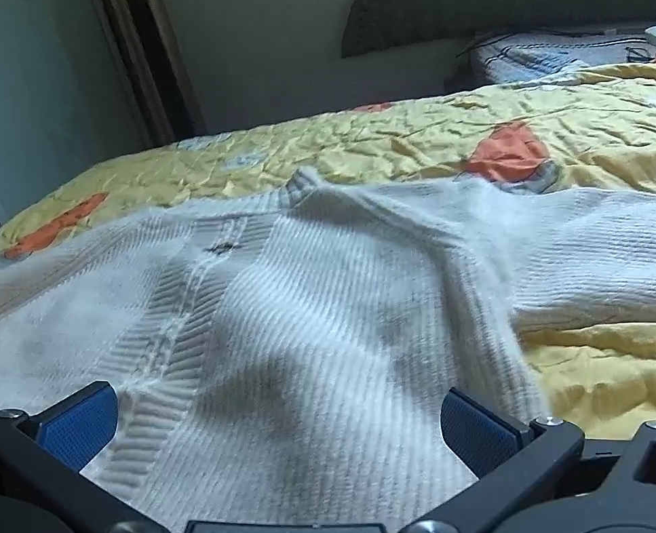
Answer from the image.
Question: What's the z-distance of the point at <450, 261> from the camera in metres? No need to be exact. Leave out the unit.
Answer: 0.30

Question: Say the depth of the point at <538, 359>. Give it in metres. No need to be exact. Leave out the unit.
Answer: 0.25

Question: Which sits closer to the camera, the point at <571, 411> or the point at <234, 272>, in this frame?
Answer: point at <571, 411>

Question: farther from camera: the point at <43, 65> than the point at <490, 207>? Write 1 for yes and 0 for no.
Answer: 1

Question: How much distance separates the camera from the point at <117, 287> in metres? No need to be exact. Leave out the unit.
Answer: 0.43

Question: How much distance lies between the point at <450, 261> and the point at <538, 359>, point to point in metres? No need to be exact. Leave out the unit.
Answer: 0.08

